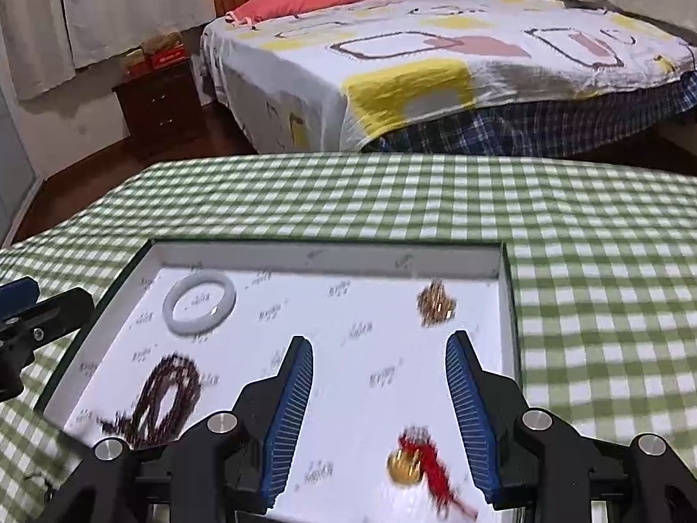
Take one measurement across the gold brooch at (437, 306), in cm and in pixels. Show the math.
Physical size ≈ 3.0 cm
Edges: (431, 283), (442, 323)
Size in the image = √((442 − 431)² + (323 − 283)²) = 41 px
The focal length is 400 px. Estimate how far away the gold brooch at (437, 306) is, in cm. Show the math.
Depth = focal length × physical size ÷ size in the image = 400 × 3.0 ÷ 41 = 29.3 cm
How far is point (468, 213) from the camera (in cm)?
41.1
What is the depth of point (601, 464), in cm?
6.4
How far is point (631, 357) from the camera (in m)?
0.23
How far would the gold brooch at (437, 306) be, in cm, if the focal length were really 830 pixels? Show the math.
Depth = focal length × physical size ÷ size in the image = 830 × 3.0 ÷ 41 = 60.7 cm
